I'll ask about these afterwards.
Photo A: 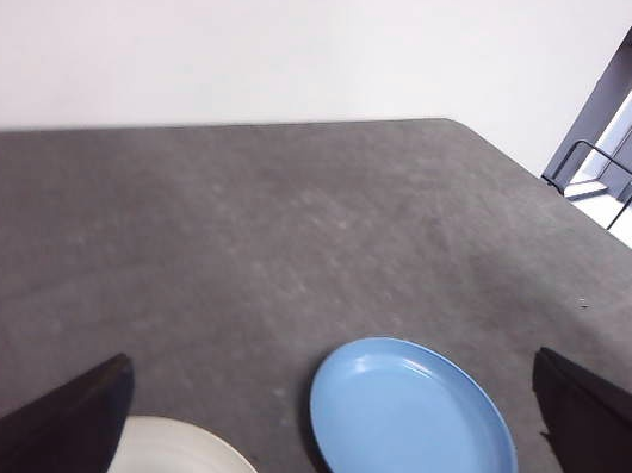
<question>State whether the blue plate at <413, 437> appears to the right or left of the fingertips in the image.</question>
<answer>Right</answer>
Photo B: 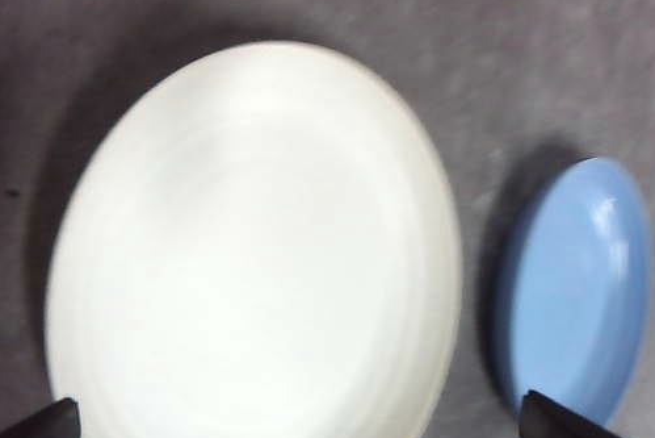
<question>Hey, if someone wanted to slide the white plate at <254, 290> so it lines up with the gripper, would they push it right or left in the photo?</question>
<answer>Right</answer>
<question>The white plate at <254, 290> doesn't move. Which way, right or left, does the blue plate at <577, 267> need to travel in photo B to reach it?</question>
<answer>Left</answer>
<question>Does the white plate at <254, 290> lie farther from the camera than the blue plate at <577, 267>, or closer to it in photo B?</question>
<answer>Closer</answer>
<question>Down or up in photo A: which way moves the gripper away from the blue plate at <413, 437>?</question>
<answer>Up</answer>
